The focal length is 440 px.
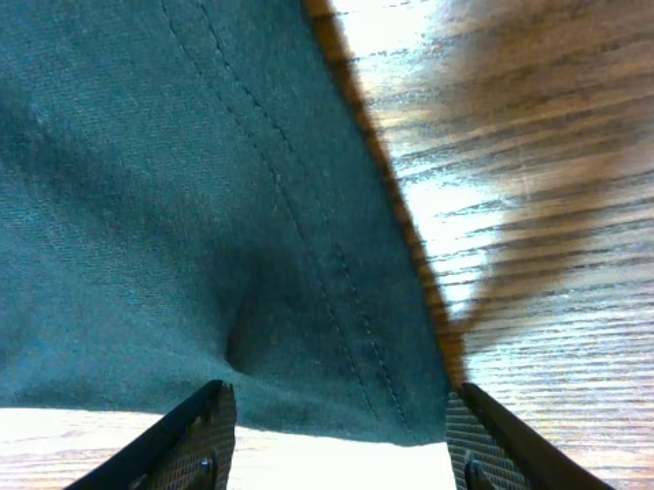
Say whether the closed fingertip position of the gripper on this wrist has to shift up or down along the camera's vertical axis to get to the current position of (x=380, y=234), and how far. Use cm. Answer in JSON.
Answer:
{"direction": "up", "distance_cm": 3.6}

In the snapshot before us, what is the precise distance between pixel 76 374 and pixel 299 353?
0.273 feet

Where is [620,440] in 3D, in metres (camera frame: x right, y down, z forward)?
(0.073, 0.049, 0.107)

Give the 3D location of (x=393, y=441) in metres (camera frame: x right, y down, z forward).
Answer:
(0.019, 0.056, 0.126)

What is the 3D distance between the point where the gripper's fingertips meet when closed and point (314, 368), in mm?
17

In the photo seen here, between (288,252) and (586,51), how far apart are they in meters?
0.06

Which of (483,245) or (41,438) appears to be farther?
(41,438)

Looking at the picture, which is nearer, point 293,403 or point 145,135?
point 145,135

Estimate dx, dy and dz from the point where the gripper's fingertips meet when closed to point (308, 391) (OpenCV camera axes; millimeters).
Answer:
(-7, 4, 21)

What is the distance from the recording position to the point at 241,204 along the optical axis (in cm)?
8.8

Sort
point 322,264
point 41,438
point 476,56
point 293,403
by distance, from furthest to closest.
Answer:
point 41,438 → point 293,403 → point 322,264 → point 476,56

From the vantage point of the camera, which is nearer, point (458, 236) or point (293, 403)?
point (458, 236)

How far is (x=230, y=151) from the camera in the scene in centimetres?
8.2

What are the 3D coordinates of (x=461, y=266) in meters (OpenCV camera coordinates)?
(0.027, 0.004, 0.088)

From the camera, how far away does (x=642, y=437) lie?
0.10m

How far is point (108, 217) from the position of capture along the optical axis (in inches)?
3.77

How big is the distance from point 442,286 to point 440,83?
0.04 metres

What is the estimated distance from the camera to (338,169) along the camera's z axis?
81 millimetres

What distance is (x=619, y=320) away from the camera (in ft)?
0.28

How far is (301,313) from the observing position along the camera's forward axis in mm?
102

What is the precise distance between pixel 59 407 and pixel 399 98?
0.17 meters

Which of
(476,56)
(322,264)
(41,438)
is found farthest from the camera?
(41,438)

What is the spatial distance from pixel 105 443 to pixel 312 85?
185 millimetres

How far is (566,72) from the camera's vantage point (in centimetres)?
6.3

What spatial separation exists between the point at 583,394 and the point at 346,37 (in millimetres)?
94

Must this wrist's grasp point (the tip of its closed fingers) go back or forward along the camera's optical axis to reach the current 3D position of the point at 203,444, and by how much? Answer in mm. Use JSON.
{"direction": "back", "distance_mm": 18}

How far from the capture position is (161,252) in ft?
0.32
